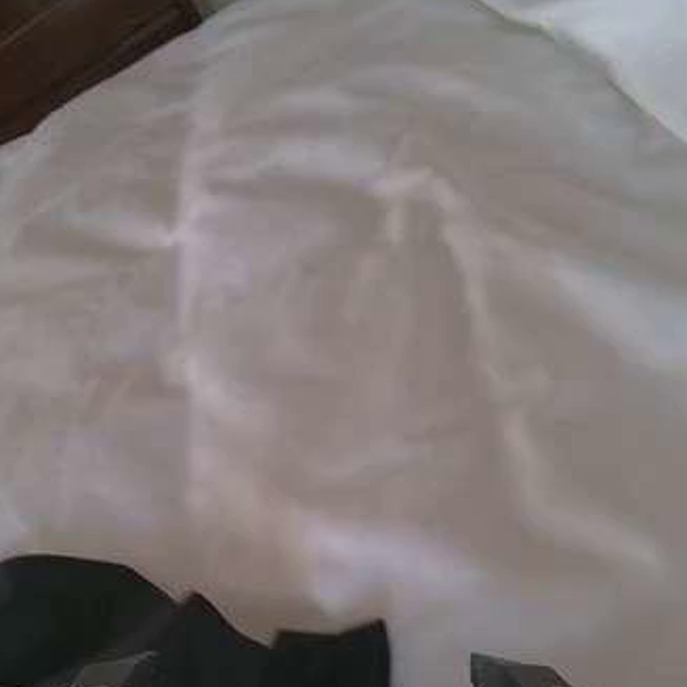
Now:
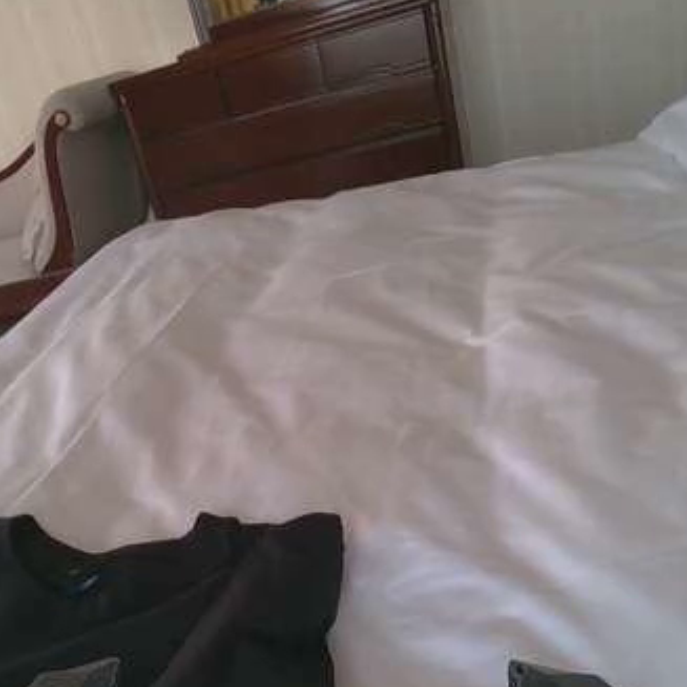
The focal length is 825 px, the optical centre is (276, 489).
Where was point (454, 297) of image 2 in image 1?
[148, 193]
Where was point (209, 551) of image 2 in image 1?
out of view
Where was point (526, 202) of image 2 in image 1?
[227, 53]
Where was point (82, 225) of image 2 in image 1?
out of view
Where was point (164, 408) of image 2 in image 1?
out of view
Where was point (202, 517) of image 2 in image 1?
out of view
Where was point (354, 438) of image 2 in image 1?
[32, 420]
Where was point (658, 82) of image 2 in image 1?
out of view
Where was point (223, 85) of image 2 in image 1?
out of view
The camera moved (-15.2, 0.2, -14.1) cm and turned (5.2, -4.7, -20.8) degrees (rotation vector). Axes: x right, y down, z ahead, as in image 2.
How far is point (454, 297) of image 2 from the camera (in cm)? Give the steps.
Match in image 1: (148, 193)
Lens distortion: small
Corrected for the turn = (148, 193) rotated by (-5.2, 4.7, 20.8) degrees = (314, 262)
Parallax in x = 314 − 454 = -140 px
Pixels from centre = 314 − 276 = 38 px
Depth = (focal length × move right − pixels from centre × move ahead) ÷ parallax = (825 × (-15.2) − 38 × (-14.1)) ÷ (-140) = (-12540 − (-535.8)) ÷ (-140) = -12004.2 ÷ (-140) = 85.7 cm
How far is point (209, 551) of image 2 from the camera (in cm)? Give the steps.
Match in image 1: out of view, so can't triangulate
Depth ≈ 55.4 cm
